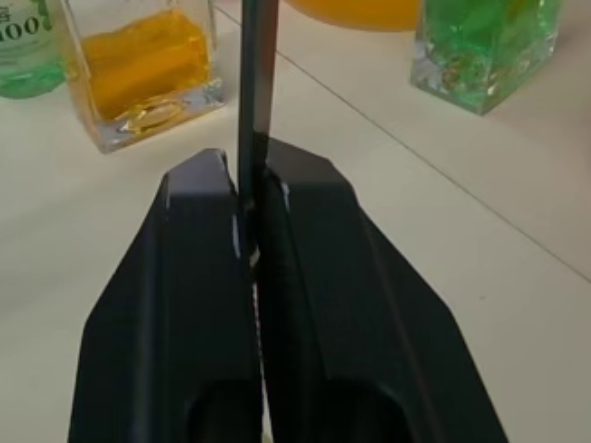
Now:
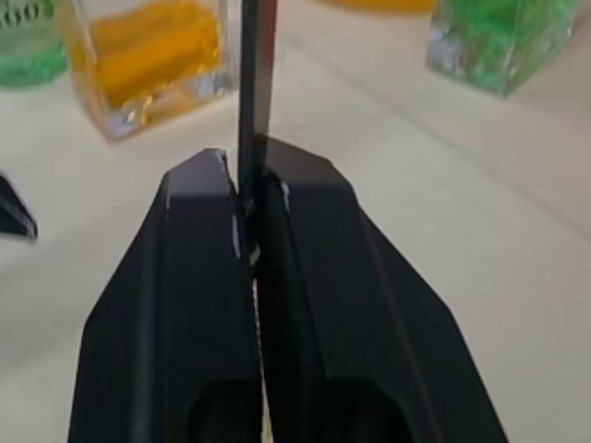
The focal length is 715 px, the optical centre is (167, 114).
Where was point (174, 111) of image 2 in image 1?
[167, 122]
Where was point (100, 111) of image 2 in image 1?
[93, 122]
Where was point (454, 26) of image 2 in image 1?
[437, 45]
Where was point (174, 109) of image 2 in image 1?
[167, 121]
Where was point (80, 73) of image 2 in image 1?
[76, 86]
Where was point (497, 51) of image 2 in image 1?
[477, 70]
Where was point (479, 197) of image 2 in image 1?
[451, 213]
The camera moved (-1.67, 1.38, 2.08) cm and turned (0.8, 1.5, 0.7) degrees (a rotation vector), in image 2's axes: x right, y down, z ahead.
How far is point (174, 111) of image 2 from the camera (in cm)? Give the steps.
In image 1: (167, 122)
Lens distortion: small
Without the rotation = (167, 122) rotated by (-0.8, -1.5, -0.7) degrees = (148, 132)
Parallax in x = 148 - 174 = -26 px
Pixels from centre = 148 - 167 = -19 px
Depth = (focal length * move right - pixels from centre * move ahead) / parallax = (715 * (-1.67) - (-19) * 2.08) / (-26) = (-1194.05 - (-39.52)) / (-26) = -1154.53 / (-26) = 44.4 cm
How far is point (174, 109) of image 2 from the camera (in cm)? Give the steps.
In image 1: (167, 121)
Lens distortion: small
Without the rotation = (167, 121) rotated by (-0.8, -1.5, -0.7) degrees = (148, 131)
Parallax in x = 148 - 174 = -26 px
Pixels from centre = 148 - 167 = -19 px
Depth = (focal length * move right - pixels from centre * move ahead) / parallax = (715 * (-1.67) - (-19) * 2.08) / (-26) = (-1194.05 - (-39.52)) / (-26) = -1154.53 / (-26) = 44.4 cm
